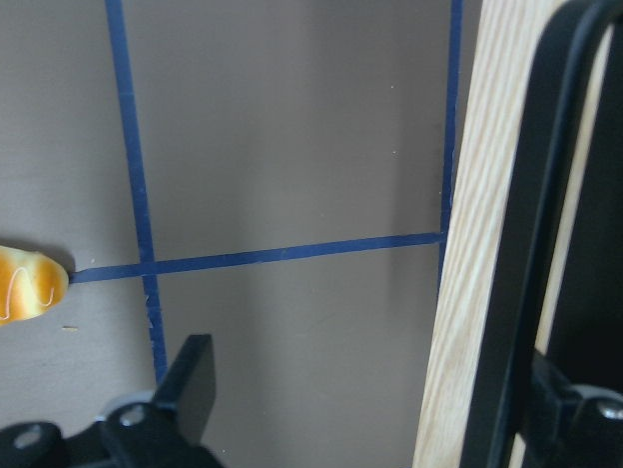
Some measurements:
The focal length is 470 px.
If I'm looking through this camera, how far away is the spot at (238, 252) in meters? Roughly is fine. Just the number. 0.35
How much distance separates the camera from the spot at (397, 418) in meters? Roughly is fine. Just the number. 0.43
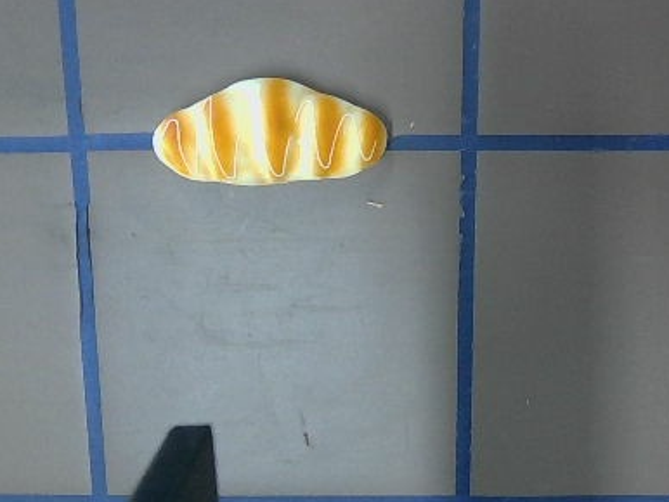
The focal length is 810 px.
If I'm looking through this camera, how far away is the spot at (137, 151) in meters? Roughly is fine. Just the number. 0.51
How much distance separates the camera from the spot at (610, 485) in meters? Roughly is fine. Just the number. 0.53
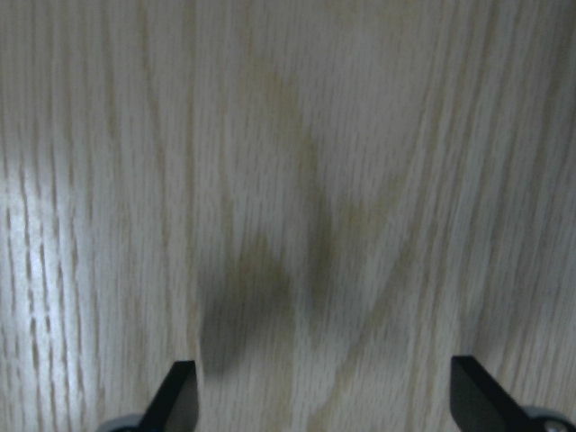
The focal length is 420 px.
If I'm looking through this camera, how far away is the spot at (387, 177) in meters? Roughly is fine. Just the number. 0.17
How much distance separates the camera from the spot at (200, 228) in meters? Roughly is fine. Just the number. 0.17
